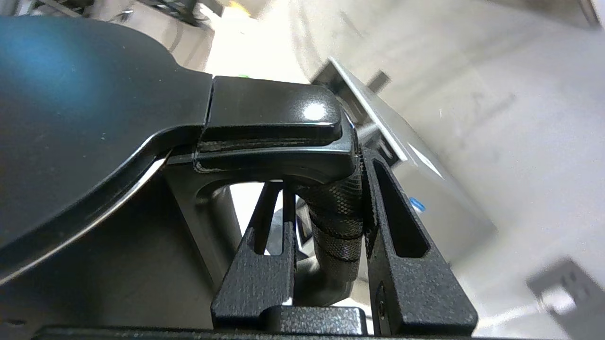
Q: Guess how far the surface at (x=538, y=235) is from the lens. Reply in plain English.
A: 60.3 cm.
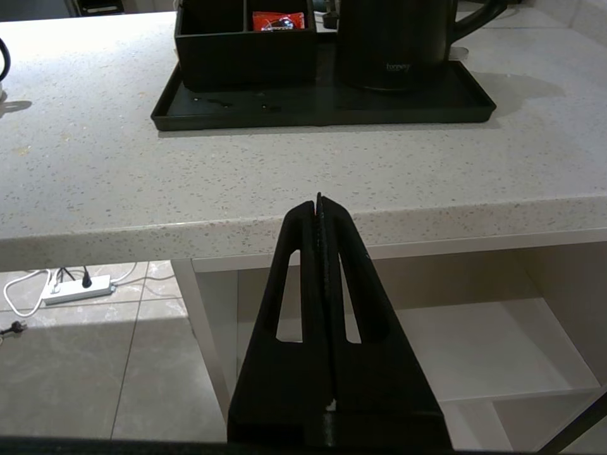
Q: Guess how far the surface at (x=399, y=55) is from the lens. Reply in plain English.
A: 44.9 cm.
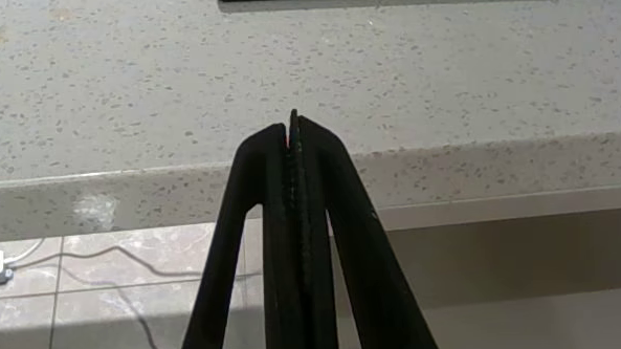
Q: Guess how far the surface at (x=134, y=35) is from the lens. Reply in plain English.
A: 38.0 cm.
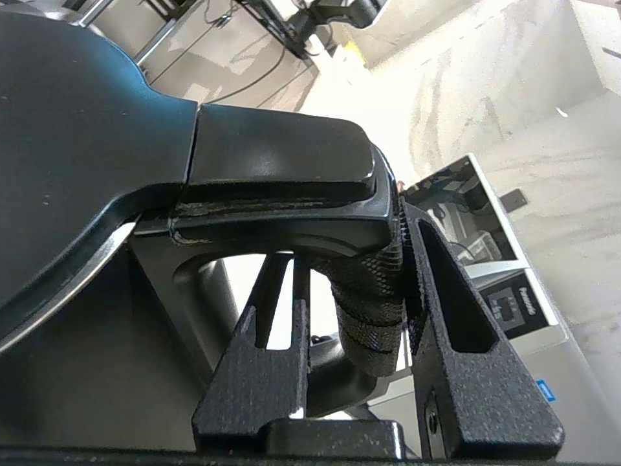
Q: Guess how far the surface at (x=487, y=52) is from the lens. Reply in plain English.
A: 135.0 cm.
